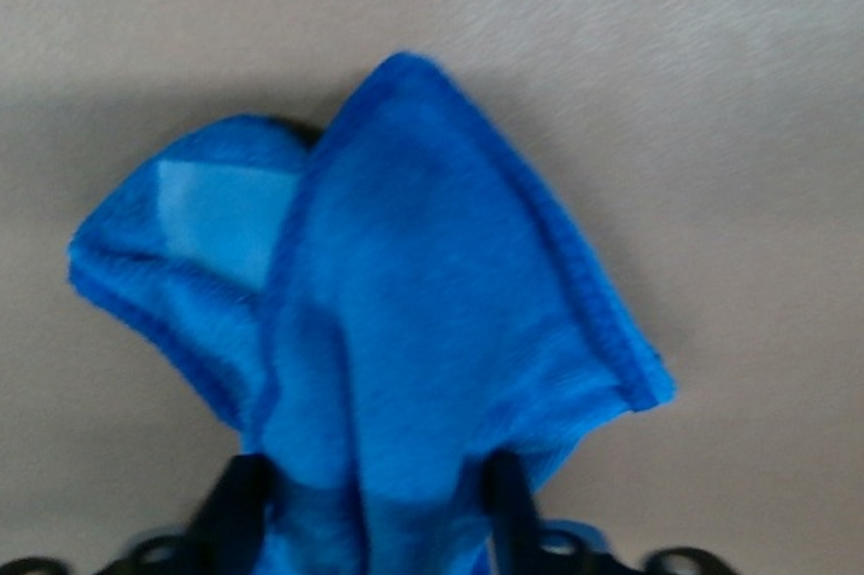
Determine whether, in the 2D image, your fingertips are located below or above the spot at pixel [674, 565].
above
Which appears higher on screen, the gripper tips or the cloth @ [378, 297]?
the cloth @ [378, 297]
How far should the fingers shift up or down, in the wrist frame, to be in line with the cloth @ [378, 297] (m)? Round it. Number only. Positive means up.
+0.05
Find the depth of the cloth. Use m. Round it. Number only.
0.13
